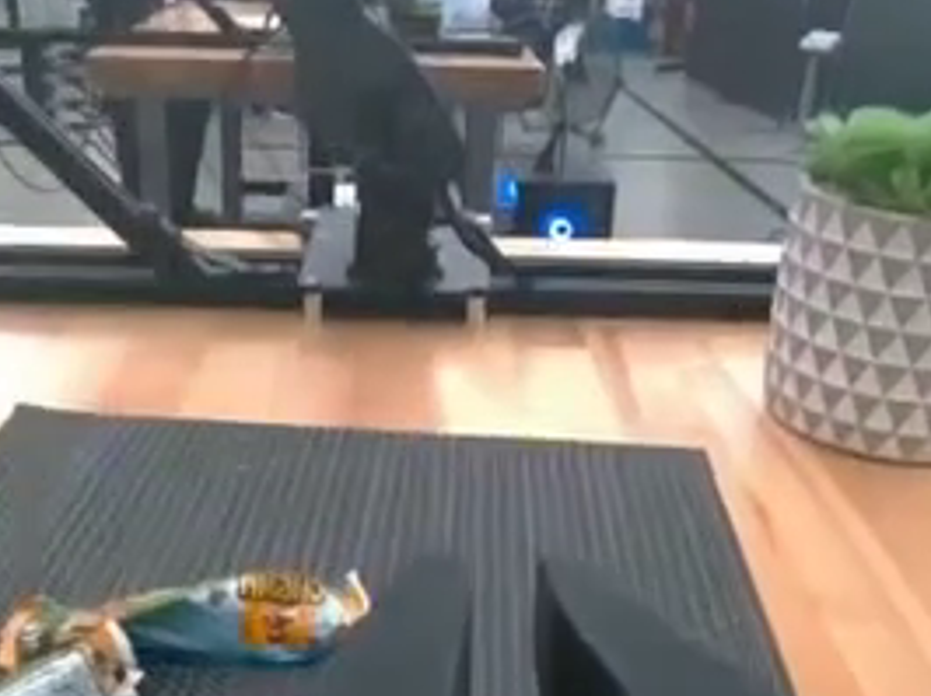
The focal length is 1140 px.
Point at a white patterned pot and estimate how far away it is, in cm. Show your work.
Location: (908, 295)
Edges: (893, 461), (924, 221)
Size in pixels = √((924 − 893)² + (461 − 221)²) = 242 px
Physical size ≈ 12.1 cm
Depth = focal length × physical size / size in pixels = 1140 × 12.1 / 242 = 57.0 cm
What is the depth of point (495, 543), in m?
0.49
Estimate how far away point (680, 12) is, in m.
4.30
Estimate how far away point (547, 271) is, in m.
0.79
